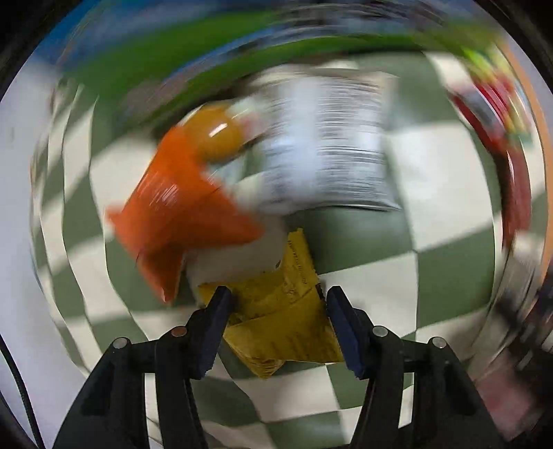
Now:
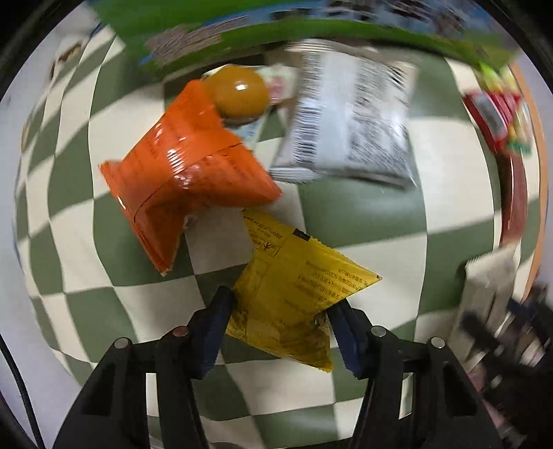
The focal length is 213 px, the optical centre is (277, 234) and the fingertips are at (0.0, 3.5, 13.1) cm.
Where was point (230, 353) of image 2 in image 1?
[237, 364]
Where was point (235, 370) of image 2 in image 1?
[243, 380]
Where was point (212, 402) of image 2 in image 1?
[222, 408]
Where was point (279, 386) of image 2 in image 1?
[287, 393]
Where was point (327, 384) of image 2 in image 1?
[329, 394]
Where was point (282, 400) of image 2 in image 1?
[290, 406]
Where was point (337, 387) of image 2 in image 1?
[340, 396]
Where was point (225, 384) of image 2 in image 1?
[235, 393]
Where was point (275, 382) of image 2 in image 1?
[283, 390]
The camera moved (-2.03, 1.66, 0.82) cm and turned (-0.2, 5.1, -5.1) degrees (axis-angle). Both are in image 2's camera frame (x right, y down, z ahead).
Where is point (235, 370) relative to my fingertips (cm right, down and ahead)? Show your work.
Same point in image 1: (243, 380)
Lens distortion: too large to triangulate
Estimated depth ≈ 13.9 cm
Right of the camera ≈ -3.2 cm
Down from the camera ≈ 10.6 cm
Offset = (right, down, depth) - fingertips = (-3.2, 10.6, 13.9) - (0.0, 3.5, 13.1) = (-3.2, 7.1, 0.8) cm
Between the fingers? no
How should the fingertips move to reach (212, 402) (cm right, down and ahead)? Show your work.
Same point in image 1: (222, 408)
Lens distortion: too large to triangulate
Estimated depth ≈ 14.2 cm
Right of the camera ≈ -5.9 cm
Down from the camera ≈ 15.3 cm
Offset = (right, down, depth) - fingertips = (-5.9, 15.3, 14.2) - (0.0, 3.5, 13.1) = (-5.9, 11.8, 1.1) cm
Between the fingers? no
